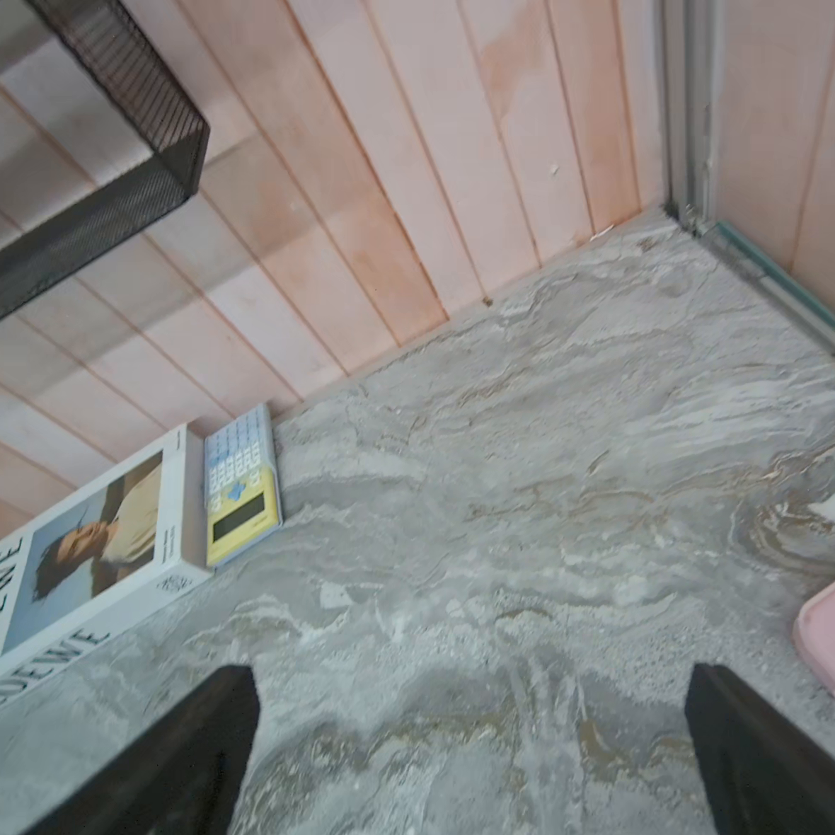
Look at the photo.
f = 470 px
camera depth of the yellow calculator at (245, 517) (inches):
18.5
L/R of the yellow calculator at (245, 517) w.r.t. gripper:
left
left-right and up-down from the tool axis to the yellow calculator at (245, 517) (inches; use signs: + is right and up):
-9.0, -8.0
